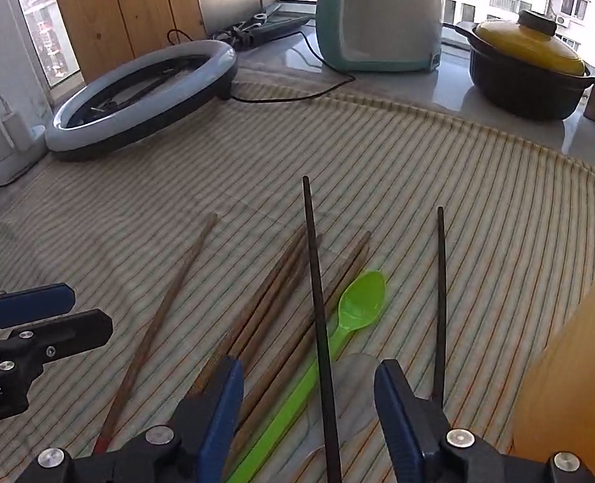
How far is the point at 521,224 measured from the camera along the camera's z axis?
0.843 feet

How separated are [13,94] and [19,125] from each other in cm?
9.3

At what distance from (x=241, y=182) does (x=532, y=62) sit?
0.338 m

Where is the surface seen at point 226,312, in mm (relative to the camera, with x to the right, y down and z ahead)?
(-44, 44, 227)

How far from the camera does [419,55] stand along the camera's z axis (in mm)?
428

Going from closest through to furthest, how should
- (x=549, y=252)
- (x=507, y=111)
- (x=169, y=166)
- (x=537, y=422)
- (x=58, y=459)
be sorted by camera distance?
(x=58, y=459), (x=537, y=422), (x=549, y=252), (x=169, y=166), (x=507, y=111)

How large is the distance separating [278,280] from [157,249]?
10.0 centimetres

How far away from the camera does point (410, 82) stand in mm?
428

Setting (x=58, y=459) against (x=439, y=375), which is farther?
(x=439, y=375)

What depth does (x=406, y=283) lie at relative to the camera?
0.759ft

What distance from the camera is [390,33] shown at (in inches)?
15.69

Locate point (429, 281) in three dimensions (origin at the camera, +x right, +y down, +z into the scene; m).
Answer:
(0.085, 0.025, 0.231)

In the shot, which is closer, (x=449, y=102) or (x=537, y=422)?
(x=537, y=422)

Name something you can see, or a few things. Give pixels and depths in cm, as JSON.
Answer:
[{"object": "green spoon", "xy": [333, 350], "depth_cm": 20.2}]

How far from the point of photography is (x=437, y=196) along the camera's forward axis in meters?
0.282

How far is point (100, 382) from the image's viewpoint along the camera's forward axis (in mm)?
198

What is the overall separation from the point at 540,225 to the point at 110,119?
0.395m

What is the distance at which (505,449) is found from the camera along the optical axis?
0.508ft
